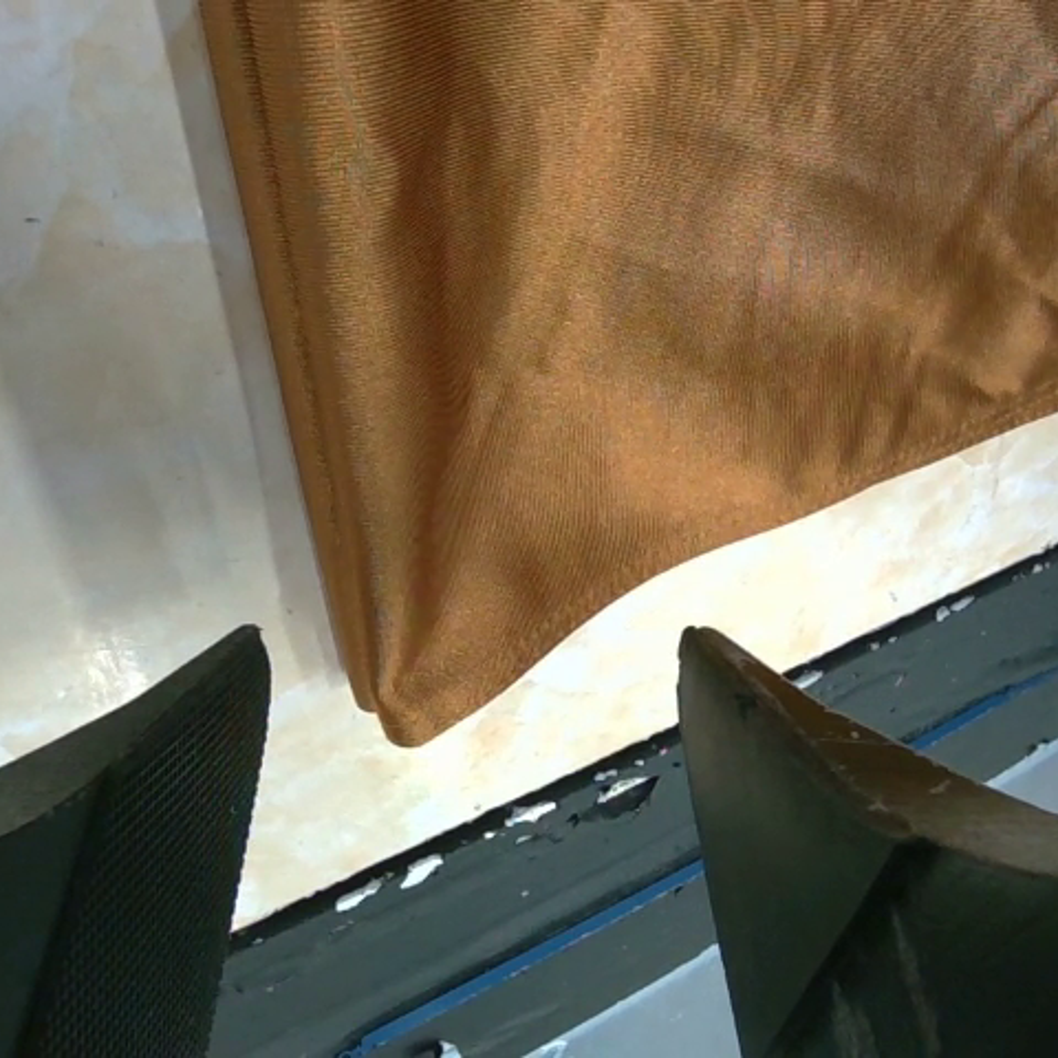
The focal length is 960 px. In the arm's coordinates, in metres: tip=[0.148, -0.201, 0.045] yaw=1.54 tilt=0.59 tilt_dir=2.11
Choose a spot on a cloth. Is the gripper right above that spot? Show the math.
Cloth: pixel (708, 252)
Where the gripper would land: (398, 565)
Offset right in the image ~ 0.067 m
Offset up in the image ~ 0.045 m
Image right, in the arm's axes = (cos(yaw), sin(yaw)) = (cos(1.54), sin(1.54)) = (0.031, 1.000)
Image up, in the arm's axes = (-sin(yaw), cos(yaw)) = (-1.000, 0.031)
Move = offset right * image right + offset up * image up = 0.067 * (0.031, 1.000) + 0.045 * (-1.000, 0.031) = (-0.043, 0.068) m
Goal = tip + move = (0.148, -0.201) + (-0.043, 0.068) = (0.105, -0.133) m
Distance to move = sqrt((-0.043)**2 + 0.068**2) = 0.080 m
Lined up (within 0.02 m)? 0.080 >= 0.02, so no
